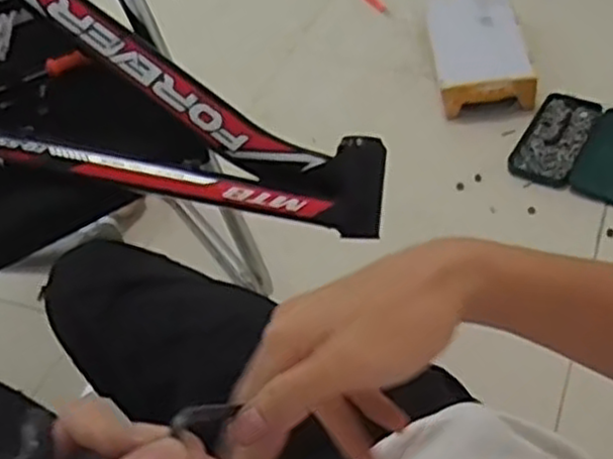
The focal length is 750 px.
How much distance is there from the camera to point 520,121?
1.455 metres

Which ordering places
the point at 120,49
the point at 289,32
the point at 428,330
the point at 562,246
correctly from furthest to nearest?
the point at 289,32 → the point at 562,246 → the point at 120,49 → the point at 428,330

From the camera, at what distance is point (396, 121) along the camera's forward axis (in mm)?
1466

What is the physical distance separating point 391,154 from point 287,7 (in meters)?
0.625

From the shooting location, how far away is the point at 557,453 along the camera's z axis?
0.441 m

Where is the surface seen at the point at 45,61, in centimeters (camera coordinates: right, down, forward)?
(-32.9, -21.7, 101.3)

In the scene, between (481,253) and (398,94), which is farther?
(398,94)

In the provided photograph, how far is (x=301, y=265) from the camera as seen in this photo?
4.430 feet

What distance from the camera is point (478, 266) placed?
337mm

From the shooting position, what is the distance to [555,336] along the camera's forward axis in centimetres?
36.2

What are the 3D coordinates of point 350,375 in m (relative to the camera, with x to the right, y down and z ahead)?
(0.019, 0.061, 0.313)

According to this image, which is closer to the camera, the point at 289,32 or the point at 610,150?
the point at 610,150

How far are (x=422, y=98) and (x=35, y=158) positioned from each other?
83.7 centimetres

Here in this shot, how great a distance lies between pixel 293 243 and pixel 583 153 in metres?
0.578

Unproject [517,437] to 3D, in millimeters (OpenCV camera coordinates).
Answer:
(129, 127, 444)

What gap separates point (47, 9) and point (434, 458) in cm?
66.3

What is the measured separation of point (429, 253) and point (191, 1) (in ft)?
5.758

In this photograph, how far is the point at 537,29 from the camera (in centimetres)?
151.5

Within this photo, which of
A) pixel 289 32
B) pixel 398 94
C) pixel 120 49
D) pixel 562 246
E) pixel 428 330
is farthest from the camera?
pixel 289 32

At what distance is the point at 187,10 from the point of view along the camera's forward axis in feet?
6.358

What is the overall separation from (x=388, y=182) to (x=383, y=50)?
1.016ft

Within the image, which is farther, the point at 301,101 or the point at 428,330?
the point at 301,101

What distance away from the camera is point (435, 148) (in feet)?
4.636
